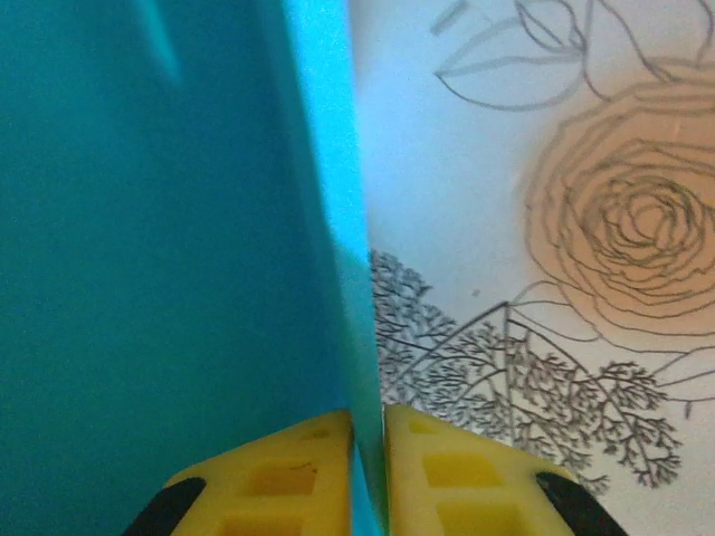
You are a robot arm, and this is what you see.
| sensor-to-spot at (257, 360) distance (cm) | 11.0 |
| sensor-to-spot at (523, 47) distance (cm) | 7.1 |
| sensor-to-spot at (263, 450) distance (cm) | 7.2 |
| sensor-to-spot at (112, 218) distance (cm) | 10.7 |
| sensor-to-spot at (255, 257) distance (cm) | 10.1 |
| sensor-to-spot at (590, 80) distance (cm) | 6.6 |
